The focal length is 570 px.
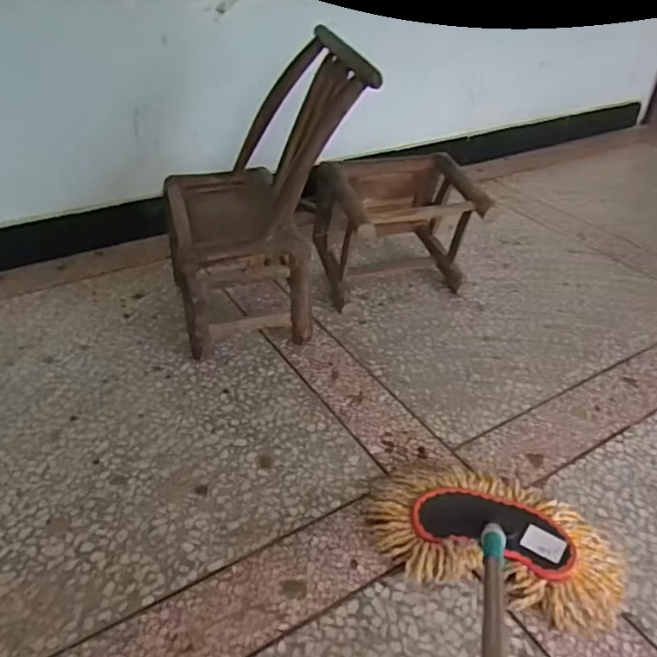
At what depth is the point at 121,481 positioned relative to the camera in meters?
1.037

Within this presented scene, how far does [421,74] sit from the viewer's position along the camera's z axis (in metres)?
2.208

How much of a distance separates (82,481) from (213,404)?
0.291m

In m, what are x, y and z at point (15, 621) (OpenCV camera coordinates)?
(-0.467, 0.437, 0.843)

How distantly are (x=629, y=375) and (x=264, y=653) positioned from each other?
102.4 cm

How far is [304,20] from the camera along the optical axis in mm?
1750

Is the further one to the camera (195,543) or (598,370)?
(598,370)

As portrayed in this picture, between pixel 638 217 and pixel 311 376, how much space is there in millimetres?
1567

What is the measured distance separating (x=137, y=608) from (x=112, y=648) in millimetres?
63

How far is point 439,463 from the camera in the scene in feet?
3.501

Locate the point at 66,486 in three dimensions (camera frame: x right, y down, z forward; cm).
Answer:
(-48.0, 28.9, 103.5)

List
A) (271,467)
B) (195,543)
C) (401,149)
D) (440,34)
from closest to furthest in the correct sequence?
1. (195,543)
2. (271,467)
3. (440,34)
4. (401,149)

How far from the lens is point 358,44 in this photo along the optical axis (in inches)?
74.39

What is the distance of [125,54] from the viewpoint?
160.2 centimetres

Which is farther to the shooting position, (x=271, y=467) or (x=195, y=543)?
(x=271, y=467)

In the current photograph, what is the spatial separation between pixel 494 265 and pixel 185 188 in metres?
0.956

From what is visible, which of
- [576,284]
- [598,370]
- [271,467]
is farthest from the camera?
[576,284]

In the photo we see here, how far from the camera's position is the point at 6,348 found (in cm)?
141.5

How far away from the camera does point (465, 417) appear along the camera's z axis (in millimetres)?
1192

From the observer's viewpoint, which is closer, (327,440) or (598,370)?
(327,440)

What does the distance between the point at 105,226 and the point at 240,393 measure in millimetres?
1007

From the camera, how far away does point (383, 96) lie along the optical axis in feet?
7.197

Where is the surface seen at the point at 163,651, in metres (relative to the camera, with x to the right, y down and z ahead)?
(-0.232, 0.454, 0.796)
